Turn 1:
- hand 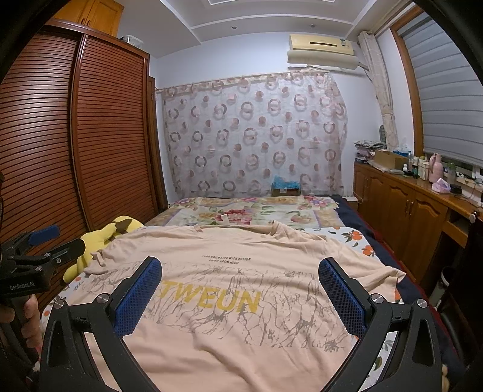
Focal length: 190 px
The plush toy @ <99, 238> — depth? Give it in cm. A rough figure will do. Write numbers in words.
Fifty-seven centimetres
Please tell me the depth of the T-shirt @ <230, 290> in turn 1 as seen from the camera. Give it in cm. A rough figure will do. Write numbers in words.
Twenty-nine centimetres
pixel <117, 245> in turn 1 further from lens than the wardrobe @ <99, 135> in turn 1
No
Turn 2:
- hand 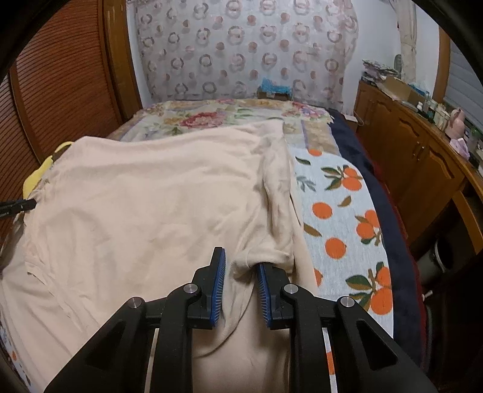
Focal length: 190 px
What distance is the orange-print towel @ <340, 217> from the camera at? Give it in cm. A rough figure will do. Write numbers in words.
Eighteen centimetres
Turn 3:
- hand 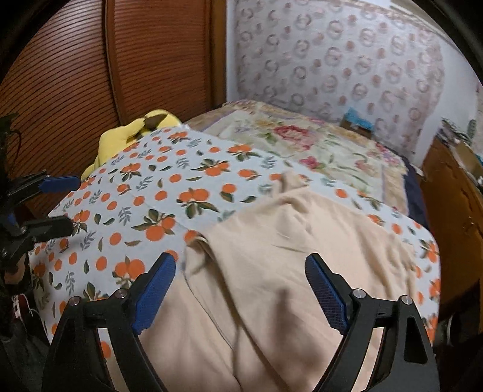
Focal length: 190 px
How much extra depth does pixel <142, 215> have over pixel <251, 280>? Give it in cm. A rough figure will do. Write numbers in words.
Eight centimetres
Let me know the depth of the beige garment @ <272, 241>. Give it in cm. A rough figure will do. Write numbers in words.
Seventeen centimetres
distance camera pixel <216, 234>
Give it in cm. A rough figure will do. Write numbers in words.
Seventeen centimetres
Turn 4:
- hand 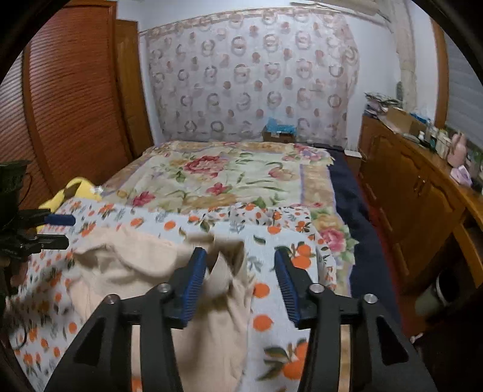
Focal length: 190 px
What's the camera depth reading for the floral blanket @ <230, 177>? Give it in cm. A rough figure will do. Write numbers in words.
Ninety-two centimetres
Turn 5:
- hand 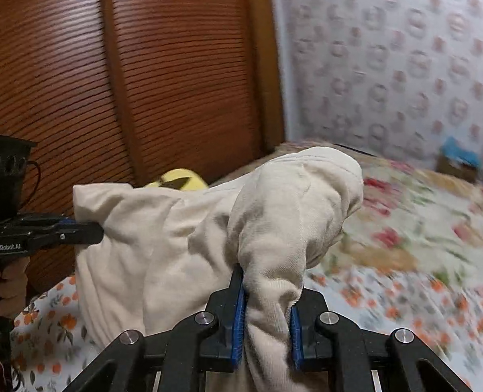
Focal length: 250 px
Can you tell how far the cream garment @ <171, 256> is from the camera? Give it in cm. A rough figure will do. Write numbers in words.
Fourteen centimetres
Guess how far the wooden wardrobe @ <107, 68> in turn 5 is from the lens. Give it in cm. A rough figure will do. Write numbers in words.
Seventy-three centimetres
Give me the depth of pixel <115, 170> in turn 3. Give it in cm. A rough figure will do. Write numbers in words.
Thirty centimetres
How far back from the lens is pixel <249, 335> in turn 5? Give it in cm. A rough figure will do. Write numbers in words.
Eight centimetres
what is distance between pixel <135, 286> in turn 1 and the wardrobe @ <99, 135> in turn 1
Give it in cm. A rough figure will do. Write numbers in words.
One hundred fifteen centimetres
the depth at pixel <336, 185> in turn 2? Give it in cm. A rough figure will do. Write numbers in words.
Twenty-one centimetres
